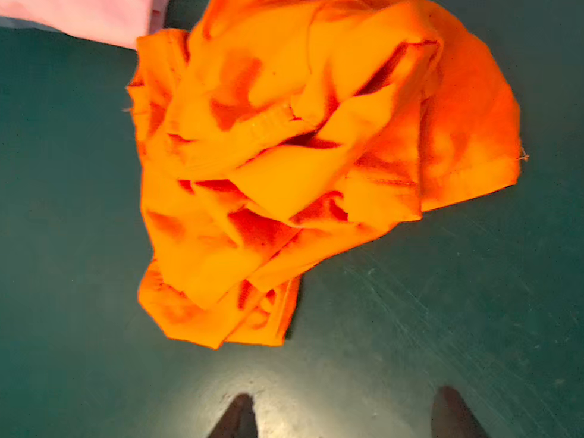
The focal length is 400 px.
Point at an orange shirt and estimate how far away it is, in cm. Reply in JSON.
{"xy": [327, 114], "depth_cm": 19.0}
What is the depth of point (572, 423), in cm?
21.0
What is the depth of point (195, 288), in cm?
24.4
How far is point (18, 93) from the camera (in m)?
0.407
